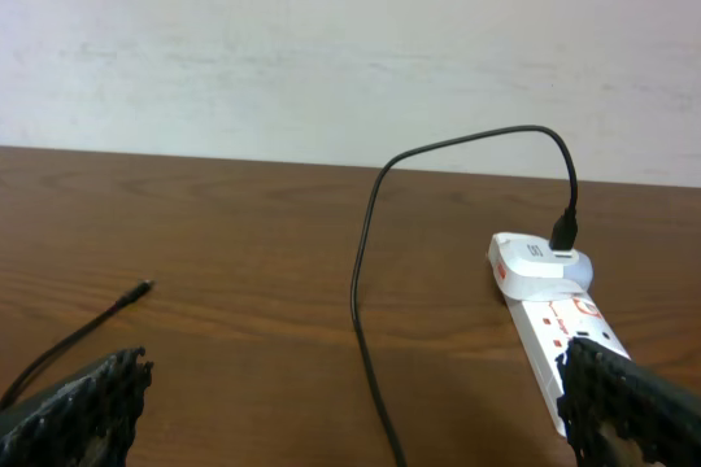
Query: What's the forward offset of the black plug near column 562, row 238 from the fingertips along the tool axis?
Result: 244 mm
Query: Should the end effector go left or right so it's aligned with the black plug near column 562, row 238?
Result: right
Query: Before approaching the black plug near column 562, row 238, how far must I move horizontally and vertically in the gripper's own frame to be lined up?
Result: 182 mm to the right; 78 mm down
